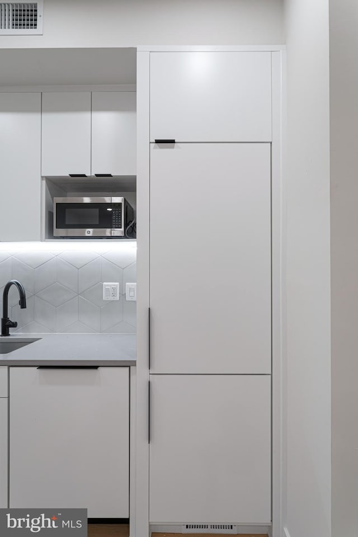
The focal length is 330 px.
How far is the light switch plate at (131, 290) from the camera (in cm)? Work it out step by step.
Endpoints: (131, 282), (130, 301)
Real size ~ 12.4 cm
Size in pixels = sqrt((131 - 130)**2 + (301 - 282)**2) = 19 px
Distance from the camera = focal length * real size / size in pixels = 330 * 12.4 / 19 = 215.4 cm
